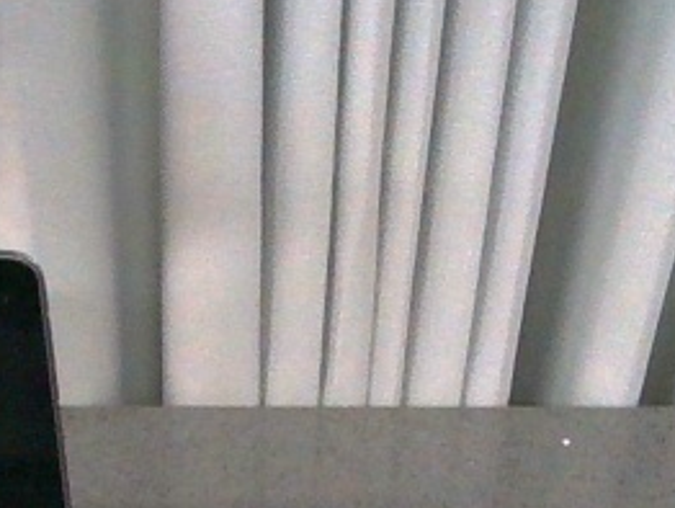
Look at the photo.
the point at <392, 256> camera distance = 0.58m
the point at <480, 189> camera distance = 0.56m
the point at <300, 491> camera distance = 0.53m
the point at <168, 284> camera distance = 0.58m
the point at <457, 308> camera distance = 0.60m
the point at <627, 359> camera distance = 0.63m
